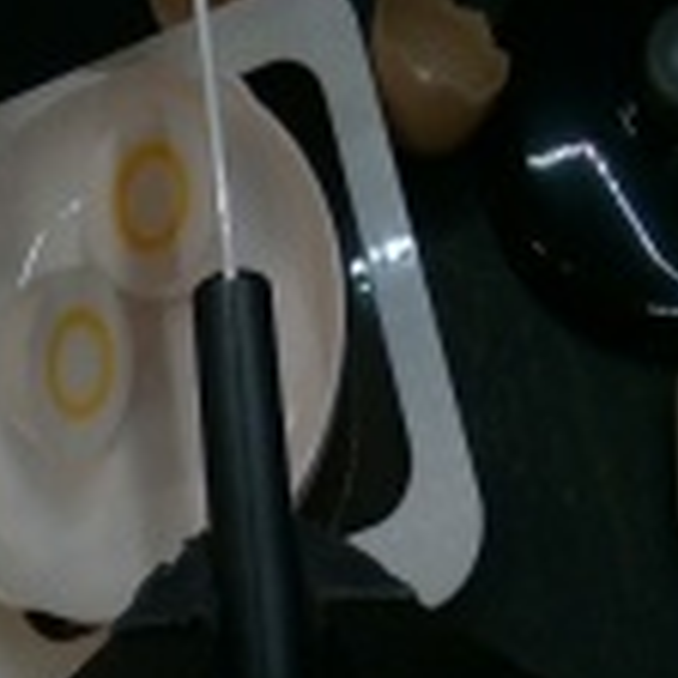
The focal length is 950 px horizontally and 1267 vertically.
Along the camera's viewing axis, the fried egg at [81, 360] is 10 in out.
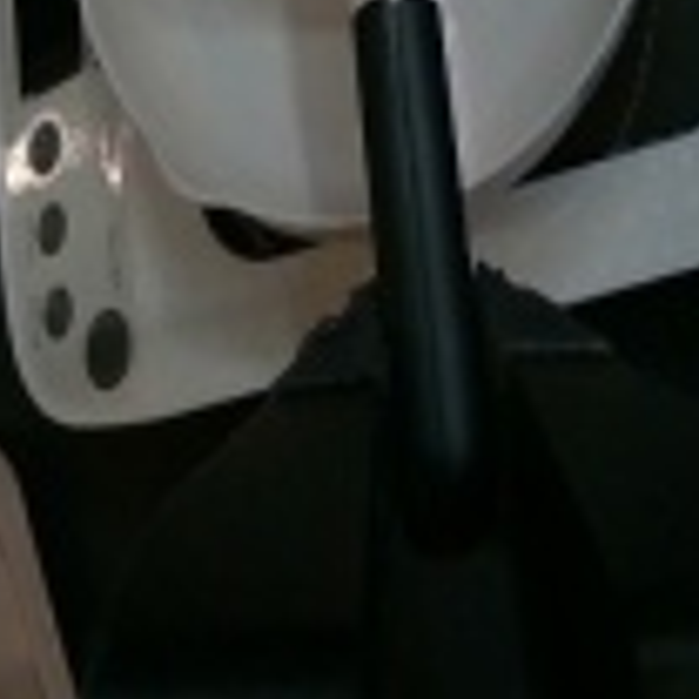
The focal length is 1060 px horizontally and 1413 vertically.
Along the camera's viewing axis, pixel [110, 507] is 10 in out.
